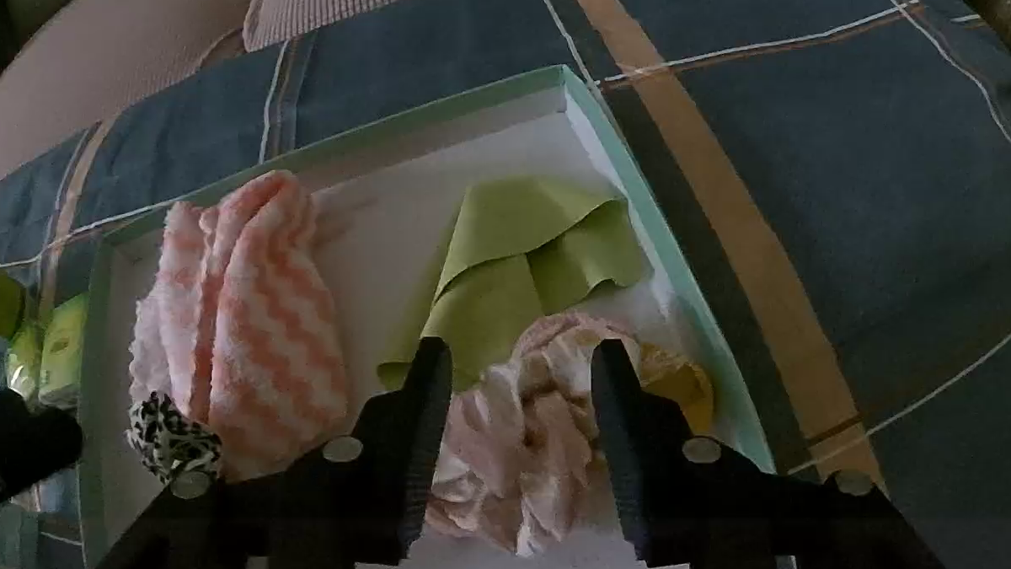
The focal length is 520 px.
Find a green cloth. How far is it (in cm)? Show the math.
Position in the image: (527, 247)
Edge pixels: (402, 328), (615, 196)
Size in pixels = √((615 - 402)² + (328 - 196)²) = 251 px
Real size ≈ 10.3 cm
Depth = focal length · real size / size in pixels = 520 · 10.3 / 251 = 21.3 cm
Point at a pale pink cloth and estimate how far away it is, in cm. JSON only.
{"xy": [237, 330], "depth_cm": 17.1}
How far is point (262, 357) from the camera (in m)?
0.17
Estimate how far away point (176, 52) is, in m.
0.43
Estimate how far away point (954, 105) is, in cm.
21.4
